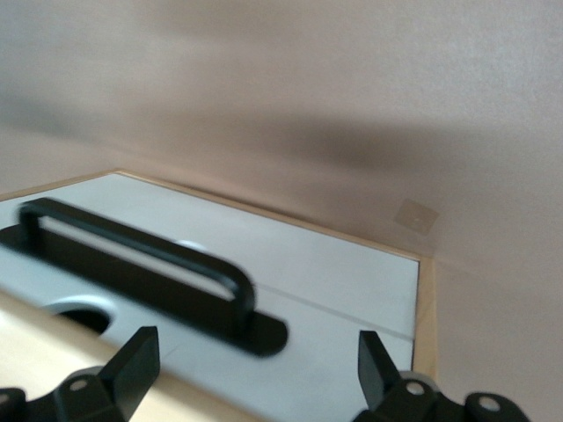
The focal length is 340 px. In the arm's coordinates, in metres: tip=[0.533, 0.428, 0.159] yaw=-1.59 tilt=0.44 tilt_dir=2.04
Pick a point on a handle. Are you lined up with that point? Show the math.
Handle: at (209, 267)
Going straight down, the gripper lands at: (261, 336)
Offset right in the picture ≈ -0.026 m
Offset up in the picture ≈ 0.033 m
Picture right, in the arm's axes = (cos(yaw), sin(yaw)) = (cos(-1.59), sin(-1.59)) = (-0.019, -1.000)
Picture up, in the arm's axes = (-sin(yaw), cos(yaw)) = (1.000, -0.019)
Move = offset right · picture right + offset up · picture up = -0.026 · (-0.019, -1.000) + 0.033 · (1.000, -0.019) = (0.033, 0.025) m
New position = tip + move = (0.533, 0.428) + (0.033, 0.025) = (0.566, 0.453) m
Length of the move = √(0.033² + 0.025²) = 0.041 m
Lined up (within 0.02 m)? 0.041 ≥ 0.02, so no
